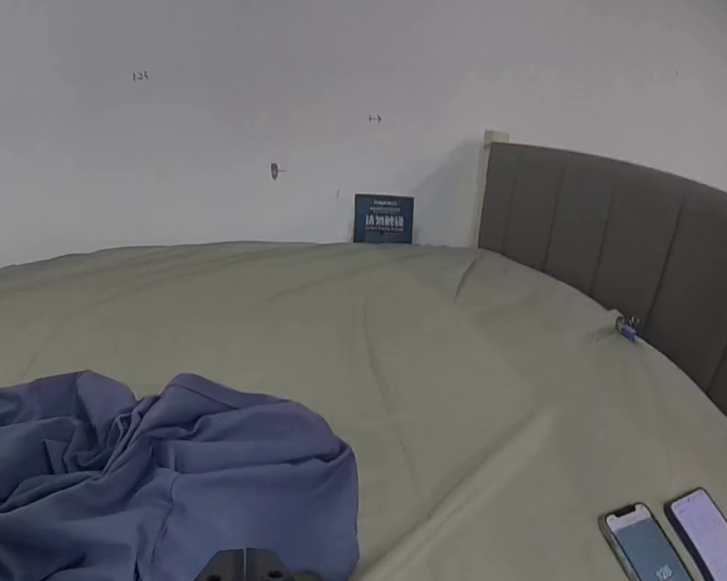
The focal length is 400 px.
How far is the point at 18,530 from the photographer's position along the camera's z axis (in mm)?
146

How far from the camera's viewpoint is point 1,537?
13.9 cm

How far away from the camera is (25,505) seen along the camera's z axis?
0.17 m

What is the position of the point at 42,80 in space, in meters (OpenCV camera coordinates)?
(-0.776, -0.634, 0.769)

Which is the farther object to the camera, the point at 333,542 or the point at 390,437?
the point at 390,437

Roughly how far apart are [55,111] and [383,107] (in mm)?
876

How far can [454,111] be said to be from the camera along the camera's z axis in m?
1.14

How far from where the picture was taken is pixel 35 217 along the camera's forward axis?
871 millimetres

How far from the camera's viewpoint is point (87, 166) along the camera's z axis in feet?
2.91

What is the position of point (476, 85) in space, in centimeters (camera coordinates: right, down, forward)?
(36.7, -61.4, 112.7)

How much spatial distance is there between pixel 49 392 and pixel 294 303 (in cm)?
37.4

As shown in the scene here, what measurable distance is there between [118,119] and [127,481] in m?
1.01

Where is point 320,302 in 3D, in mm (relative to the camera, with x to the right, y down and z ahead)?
(-65, 18, 620)

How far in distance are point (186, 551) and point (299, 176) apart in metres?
1.01

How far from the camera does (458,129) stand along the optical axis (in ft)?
3.80

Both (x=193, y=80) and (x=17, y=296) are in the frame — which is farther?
(x=193, y=80)

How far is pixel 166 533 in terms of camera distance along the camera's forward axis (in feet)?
0.63

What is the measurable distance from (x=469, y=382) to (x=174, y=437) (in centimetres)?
32.2

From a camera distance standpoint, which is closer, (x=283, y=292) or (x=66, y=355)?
(x=66, y=355)

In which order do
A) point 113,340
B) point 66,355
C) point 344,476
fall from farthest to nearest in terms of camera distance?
point 113,340 > point 66,355 > point 344,476

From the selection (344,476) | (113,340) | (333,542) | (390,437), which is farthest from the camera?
(113,340)

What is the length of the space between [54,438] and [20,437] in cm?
3.0

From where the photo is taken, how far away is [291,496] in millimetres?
246
